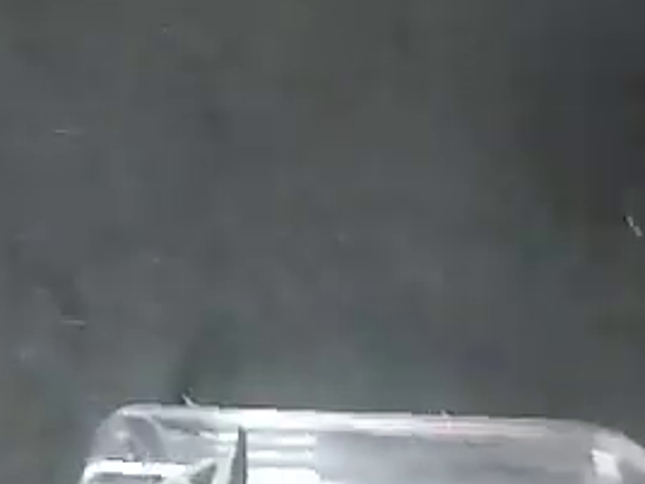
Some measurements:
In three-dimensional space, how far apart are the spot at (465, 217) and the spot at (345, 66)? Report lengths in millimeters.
approx. 33 millimeters
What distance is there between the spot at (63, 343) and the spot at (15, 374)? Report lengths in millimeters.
approx. 13 millimeters
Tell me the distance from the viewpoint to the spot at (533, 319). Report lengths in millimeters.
approx. 187 millimeters
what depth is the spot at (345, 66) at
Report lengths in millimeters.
approx. 188 millimeters
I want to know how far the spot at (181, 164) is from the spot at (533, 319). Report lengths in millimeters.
approx. 68 millimeters
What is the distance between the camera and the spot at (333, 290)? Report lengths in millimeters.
approx. 195 millimeters
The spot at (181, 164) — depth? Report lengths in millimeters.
approx. 199 millimeters
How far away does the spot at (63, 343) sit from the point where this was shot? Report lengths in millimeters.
approx. 211 millimeters
